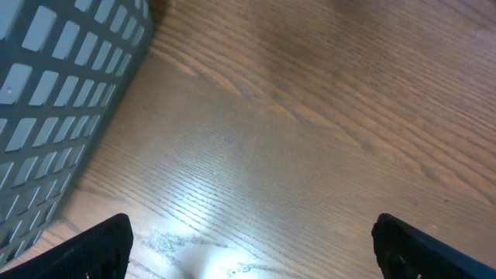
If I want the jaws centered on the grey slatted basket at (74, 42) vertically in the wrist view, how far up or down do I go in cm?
up by 5.7 centimetres
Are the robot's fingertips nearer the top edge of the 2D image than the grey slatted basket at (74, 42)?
no
